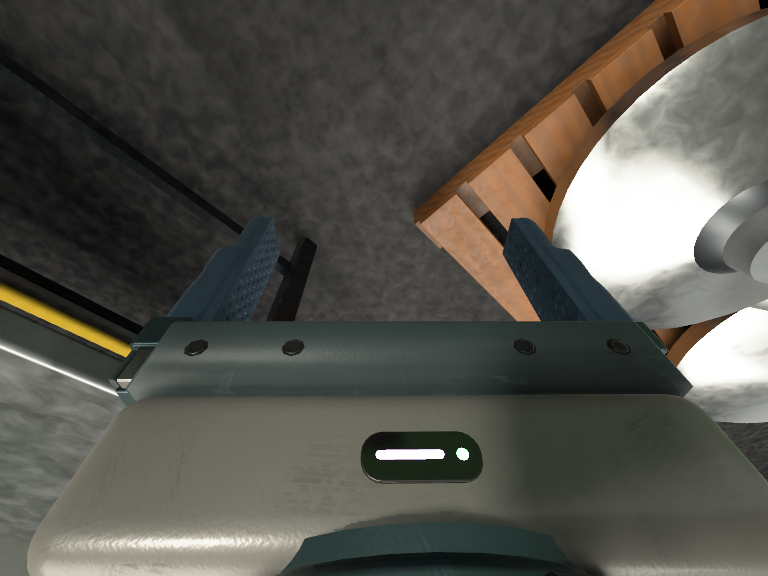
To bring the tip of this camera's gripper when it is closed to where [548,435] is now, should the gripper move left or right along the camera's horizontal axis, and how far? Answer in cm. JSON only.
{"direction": "right", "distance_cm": 2.3}

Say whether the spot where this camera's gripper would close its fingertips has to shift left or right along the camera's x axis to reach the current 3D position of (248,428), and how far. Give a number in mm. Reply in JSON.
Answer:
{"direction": "left", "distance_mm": 27}

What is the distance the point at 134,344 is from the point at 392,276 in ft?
4.048

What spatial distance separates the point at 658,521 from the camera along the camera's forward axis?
46mm

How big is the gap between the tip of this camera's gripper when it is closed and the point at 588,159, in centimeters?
83.6

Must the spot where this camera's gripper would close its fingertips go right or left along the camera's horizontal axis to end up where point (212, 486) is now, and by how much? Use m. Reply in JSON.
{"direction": "left", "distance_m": 0.029}

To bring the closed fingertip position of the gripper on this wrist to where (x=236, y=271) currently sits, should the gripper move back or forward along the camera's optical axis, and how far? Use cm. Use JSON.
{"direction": "back", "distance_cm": 4.4}

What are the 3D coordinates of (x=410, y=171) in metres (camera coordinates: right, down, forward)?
(0.085, -0.373, 1.067)

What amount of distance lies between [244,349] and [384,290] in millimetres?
1284

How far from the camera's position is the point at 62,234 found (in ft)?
3.919

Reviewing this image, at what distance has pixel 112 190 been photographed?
109.8cm

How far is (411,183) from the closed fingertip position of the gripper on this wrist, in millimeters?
985

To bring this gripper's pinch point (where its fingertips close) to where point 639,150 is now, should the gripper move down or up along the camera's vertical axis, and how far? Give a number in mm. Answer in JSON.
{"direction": "up", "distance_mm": 278}

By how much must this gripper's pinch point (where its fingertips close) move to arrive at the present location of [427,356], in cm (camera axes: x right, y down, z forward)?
(0.5, 4.0, -9.1)

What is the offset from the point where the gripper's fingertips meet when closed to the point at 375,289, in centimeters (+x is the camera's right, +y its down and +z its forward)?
(-3.9, 3.1, 119.0)

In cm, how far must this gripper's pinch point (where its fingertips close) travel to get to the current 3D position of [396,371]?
10.4

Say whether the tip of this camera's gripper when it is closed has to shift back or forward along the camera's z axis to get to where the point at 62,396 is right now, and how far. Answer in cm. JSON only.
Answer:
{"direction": "forward", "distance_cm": 30.5}

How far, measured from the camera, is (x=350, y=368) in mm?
68

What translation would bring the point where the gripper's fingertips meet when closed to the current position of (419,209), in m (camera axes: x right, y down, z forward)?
(0.116, -0.239, 0.961)

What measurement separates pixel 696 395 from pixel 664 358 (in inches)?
67.39
